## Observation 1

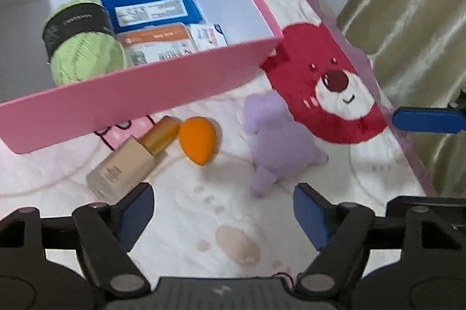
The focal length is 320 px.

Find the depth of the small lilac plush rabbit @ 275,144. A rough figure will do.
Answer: Approximately 0.39 m.
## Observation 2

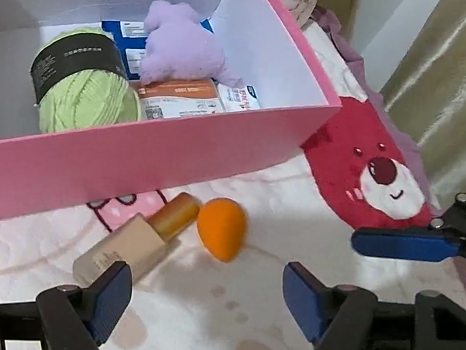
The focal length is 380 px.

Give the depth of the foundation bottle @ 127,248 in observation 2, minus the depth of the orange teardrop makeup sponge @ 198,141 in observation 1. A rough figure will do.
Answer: -0.06 m.
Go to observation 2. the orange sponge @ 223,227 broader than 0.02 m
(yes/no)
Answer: Yes.
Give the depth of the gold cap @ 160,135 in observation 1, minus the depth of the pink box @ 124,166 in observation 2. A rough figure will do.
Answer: 0.08 m.
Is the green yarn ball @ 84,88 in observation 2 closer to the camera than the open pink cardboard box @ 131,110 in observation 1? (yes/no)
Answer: Yes.
